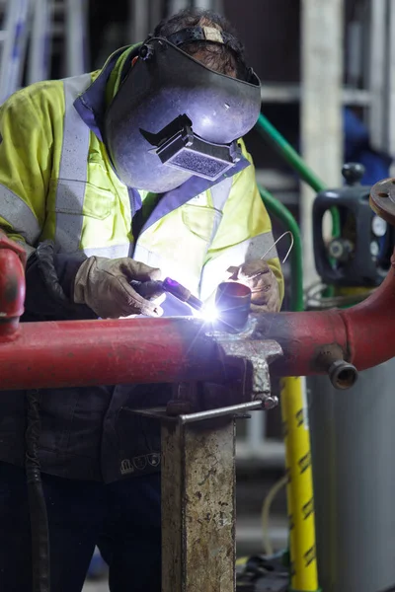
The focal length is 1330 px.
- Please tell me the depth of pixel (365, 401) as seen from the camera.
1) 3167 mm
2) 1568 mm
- 1
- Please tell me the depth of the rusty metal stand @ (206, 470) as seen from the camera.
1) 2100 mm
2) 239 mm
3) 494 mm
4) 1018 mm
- 1
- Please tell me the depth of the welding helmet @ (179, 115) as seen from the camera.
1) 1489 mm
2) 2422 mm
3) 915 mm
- 2
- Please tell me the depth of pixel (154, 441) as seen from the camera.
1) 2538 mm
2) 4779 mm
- 1
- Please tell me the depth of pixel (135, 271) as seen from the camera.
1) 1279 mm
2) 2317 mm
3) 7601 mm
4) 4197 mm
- 2
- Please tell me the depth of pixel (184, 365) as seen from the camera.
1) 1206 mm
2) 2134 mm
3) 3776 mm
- 2
